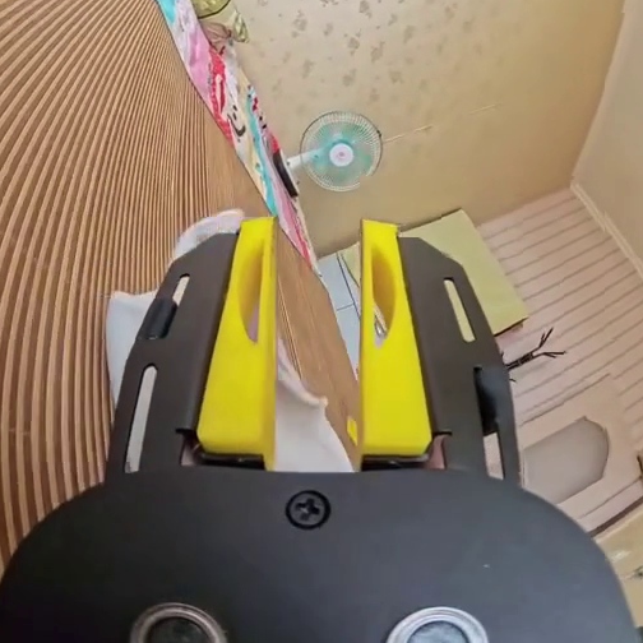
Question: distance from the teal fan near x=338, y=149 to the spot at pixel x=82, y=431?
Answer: About 1.86 m.

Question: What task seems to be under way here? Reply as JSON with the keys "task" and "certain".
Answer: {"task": "handling a piece of white cloth with the gripper", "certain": false}

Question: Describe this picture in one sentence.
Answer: A black gripper with yellow fingers is held over white cloth on a brown ribbed surface, in a room with a fan and a patterned wall.

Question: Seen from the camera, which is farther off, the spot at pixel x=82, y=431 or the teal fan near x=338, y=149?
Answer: The teal fan near x=338, y=149.

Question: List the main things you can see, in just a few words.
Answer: Gripper, white cloth, fan, ribbed brown surface, colorful fabric, patterned wall

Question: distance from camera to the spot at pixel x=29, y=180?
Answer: About 0.23 m.

